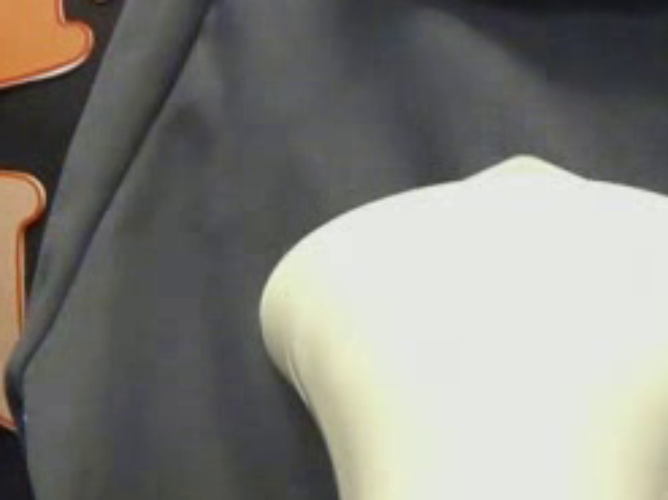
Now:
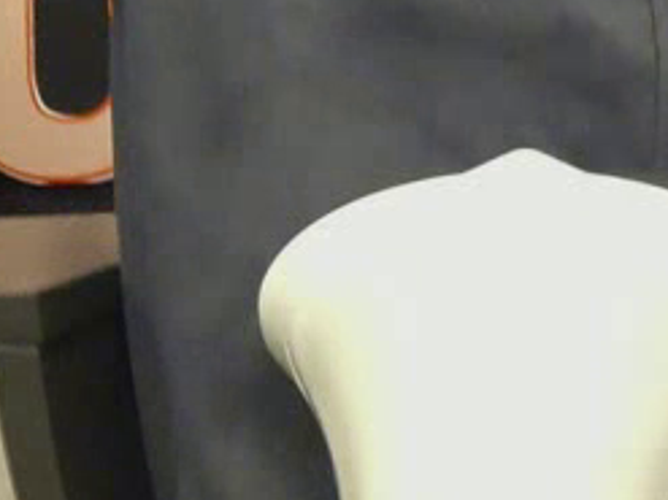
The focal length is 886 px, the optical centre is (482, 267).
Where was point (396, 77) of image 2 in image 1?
out of view
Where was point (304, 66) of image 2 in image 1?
out of view
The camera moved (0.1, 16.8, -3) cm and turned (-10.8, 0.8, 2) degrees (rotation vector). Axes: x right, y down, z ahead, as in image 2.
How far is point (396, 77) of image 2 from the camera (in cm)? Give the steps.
In image 1: out of view, so can't triangulate
Estimated depth ~ 24.4 cm
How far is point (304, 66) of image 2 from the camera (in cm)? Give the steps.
In image 1: out of view, so can't triangulate
Estimated depth ~ 24.3 cm
